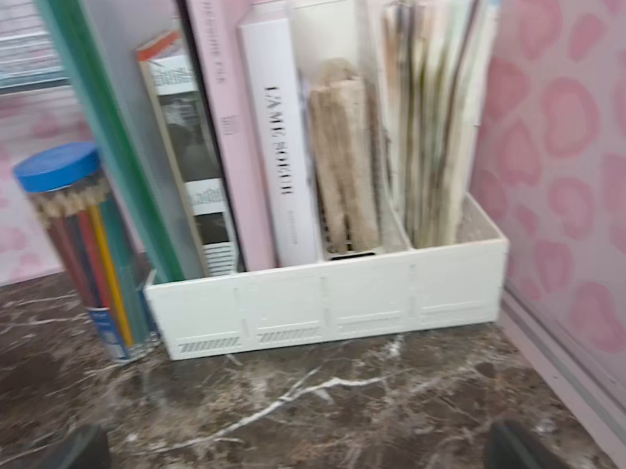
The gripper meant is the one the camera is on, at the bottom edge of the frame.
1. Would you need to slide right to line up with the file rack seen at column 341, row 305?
yes
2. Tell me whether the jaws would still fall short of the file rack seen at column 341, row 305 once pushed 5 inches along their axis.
yes
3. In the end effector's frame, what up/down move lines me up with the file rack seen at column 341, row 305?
5.7 inches down
